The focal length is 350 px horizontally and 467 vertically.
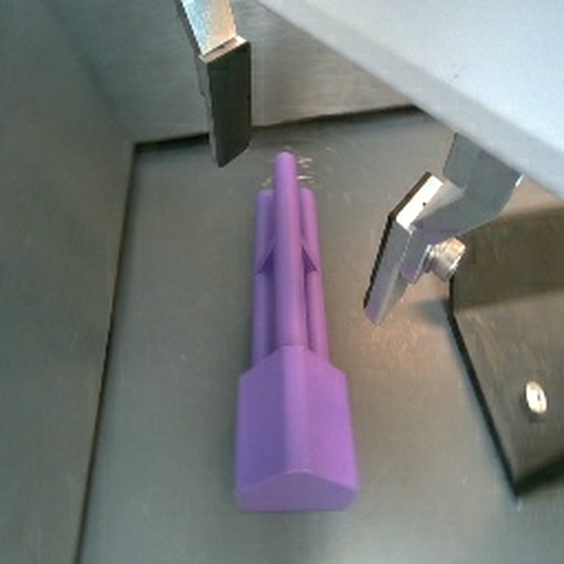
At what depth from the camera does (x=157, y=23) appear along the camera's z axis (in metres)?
0.26

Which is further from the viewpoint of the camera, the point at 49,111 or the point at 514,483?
the point at 49,111

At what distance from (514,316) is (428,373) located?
5.9 centimetres

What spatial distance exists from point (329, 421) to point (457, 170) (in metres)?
0.09

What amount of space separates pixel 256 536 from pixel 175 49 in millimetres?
259

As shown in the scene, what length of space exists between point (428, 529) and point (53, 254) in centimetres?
22.2

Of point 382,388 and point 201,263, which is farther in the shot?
point 201,263

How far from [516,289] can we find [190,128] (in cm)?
24.3

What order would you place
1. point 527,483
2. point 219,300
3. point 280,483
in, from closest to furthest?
point 280,483, point 527,483, point 219,300

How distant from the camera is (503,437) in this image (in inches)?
6.76

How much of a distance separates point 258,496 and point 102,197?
0.588 ft

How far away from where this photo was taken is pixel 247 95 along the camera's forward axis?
141 mm

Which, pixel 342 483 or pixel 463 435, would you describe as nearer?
pixel 342 483

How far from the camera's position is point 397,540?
15.9 centimetres

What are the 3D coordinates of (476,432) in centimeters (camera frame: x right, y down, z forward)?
(10.6, 5.9, 18.0)

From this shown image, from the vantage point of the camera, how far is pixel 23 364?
16.2 cm

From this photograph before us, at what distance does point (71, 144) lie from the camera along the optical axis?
22.6cm

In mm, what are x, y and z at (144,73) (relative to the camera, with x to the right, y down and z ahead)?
(-102, -123, 267)

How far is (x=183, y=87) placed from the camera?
0.888 feet

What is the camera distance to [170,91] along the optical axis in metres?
0.27

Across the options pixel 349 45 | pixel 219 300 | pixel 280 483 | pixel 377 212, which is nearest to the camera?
pixel 349 45

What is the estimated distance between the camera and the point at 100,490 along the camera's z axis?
6.76 inches

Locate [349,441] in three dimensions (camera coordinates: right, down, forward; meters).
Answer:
(0.033, 0.052, 0.151)
